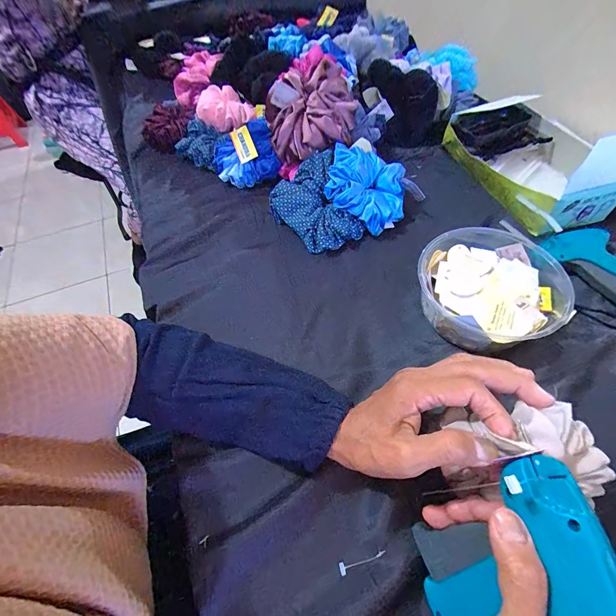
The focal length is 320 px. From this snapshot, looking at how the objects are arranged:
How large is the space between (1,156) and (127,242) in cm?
124.1

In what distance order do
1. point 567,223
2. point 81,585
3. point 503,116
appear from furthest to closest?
point 503,116 → point 567,223 → point 81,585

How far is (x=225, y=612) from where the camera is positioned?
0.769 ft

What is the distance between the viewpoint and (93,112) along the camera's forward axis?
3.242 ft

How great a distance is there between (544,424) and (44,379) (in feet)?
1.08

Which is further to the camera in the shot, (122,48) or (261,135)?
(122,48)

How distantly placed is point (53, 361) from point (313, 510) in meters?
0.23

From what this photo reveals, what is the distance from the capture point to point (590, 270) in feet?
1.23

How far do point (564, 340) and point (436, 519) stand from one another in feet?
0.81

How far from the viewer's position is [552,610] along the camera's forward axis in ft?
0.54

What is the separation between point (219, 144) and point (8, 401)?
48.4cm

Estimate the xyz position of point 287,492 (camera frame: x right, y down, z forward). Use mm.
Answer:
(-18, 158, 276)

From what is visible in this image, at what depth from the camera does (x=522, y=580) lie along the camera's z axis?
0.539 ft

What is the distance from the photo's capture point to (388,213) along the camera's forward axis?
433 millimetres

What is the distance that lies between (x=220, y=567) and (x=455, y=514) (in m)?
0.18

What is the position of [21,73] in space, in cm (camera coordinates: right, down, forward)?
(-85.7, -70.2, 96.0)

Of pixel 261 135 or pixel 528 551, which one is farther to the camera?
pixel 261 135

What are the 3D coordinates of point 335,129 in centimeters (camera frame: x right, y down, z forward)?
(4.0, -26.0, 46.8)

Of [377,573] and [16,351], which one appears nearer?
[16,351]

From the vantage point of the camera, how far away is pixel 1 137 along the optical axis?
1891 millimetres

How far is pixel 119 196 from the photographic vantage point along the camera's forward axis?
1.39 metres

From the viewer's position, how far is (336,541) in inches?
10.08

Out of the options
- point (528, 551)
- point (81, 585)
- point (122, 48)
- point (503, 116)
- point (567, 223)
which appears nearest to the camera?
point (528, 551)
